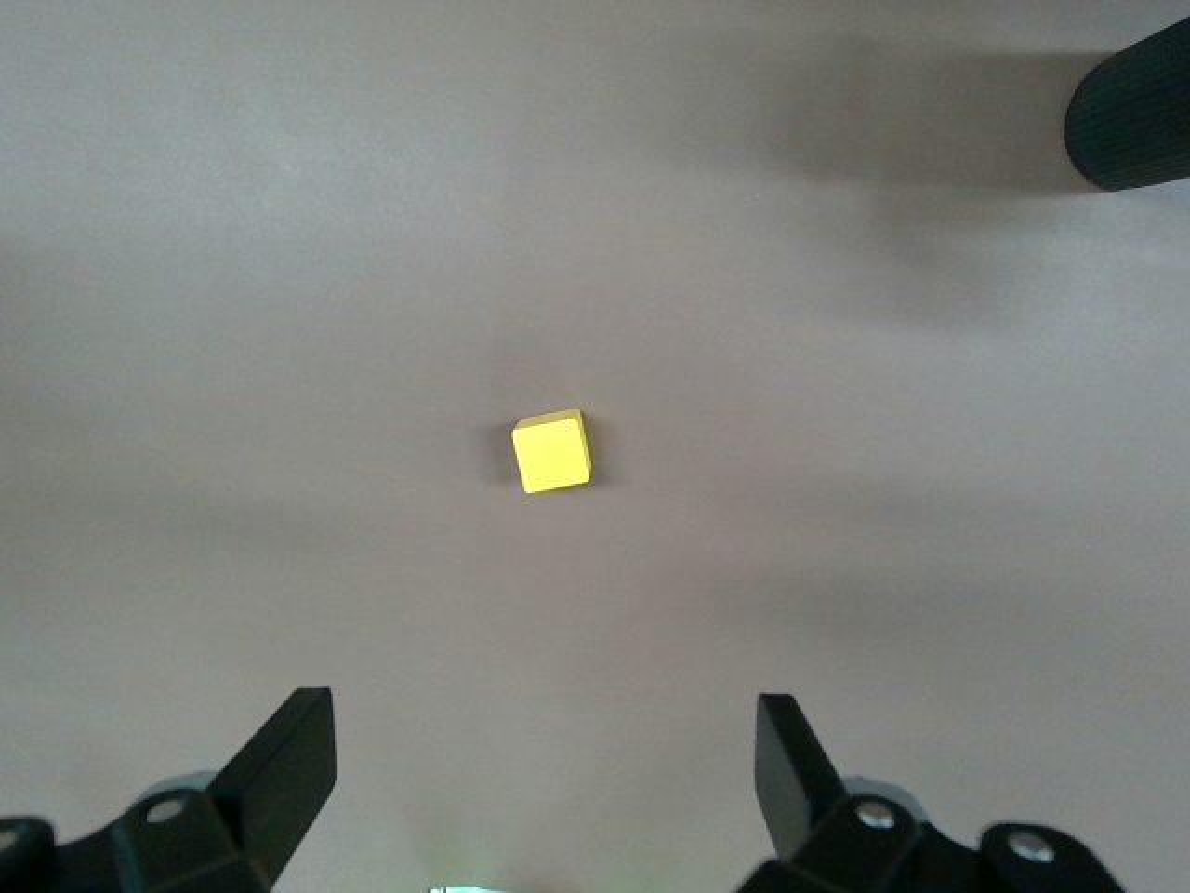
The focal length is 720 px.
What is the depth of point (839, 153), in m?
0.527
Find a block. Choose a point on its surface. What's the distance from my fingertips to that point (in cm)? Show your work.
Where the fingertips would meet: pixel (552, 711), depth ≈ 16.4 cm
Block: pixel (551, 454), depth ≈ 52.8 cm
Ahead = object depth - fingertip depth = 52.8 - 16.4 = 36.4 cm
Right of the fingertips ≈ -2.5 cm
Down from the fingertips ≈ -5.6 cm
Distance = √(ahead² + right² + down²) = √(36.4² + (-2.5)² + (-5.6)²) = 36.9 cm
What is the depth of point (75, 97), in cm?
52.3
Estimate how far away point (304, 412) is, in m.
0.573
